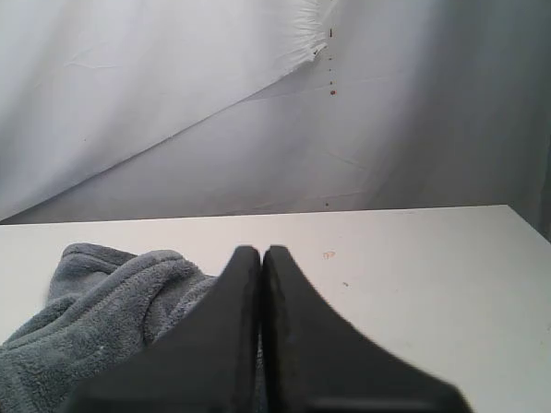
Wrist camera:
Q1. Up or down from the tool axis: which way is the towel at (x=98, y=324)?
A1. down

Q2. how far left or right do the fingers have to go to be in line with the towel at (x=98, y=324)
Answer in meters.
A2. 0.124 m left

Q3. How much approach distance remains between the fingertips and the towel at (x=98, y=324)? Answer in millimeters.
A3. 200 mm

